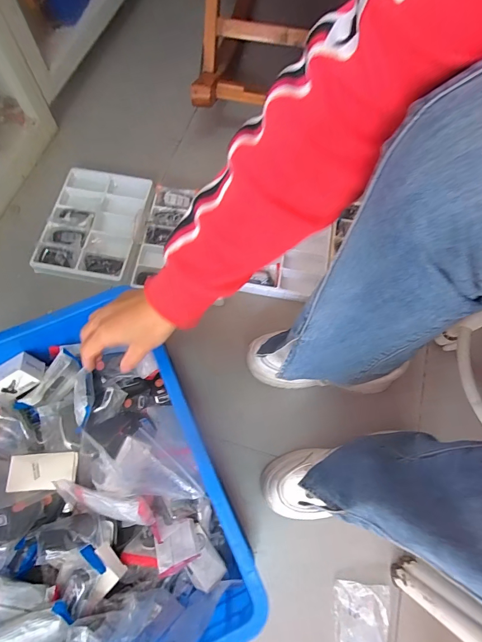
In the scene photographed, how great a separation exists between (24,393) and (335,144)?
1.578 feet

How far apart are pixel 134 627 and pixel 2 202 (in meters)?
0.721

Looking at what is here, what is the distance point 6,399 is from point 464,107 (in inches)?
21.91

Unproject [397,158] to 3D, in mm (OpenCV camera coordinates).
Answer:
(88, -90, 197)

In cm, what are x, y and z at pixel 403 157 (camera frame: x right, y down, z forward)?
(8.9, -8.8, 19.1)

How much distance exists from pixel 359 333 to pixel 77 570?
419 mm

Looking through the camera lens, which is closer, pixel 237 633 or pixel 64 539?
pixel 237 633

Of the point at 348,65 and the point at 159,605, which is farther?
the point at 159,605

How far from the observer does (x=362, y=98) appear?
22.7 cm

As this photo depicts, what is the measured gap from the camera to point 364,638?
1.411 feet

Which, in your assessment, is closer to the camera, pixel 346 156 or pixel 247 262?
pixel 346 156

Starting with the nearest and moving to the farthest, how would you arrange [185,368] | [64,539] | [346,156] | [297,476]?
[346,156], [64,539], [297,476], [185,368]

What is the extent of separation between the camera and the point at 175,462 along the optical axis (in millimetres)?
428

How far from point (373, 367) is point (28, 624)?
18.76 inches

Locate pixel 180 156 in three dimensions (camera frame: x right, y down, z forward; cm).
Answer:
(-13.0, -34.6, 74.0)

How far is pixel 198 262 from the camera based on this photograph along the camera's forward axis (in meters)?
0.305

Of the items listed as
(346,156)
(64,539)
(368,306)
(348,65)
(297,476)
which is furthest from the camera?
(297,476)

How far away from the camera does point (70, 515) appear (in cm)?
40.6

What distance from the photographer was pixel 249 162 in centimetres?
26.8

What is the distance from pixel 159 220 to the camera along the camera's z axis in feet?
2.164

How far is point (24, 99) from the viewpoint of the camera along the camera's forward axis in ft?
2.254

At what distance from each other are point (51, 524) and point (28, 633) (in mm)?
103

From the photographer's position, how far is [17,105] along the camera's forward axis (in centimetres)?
69.2
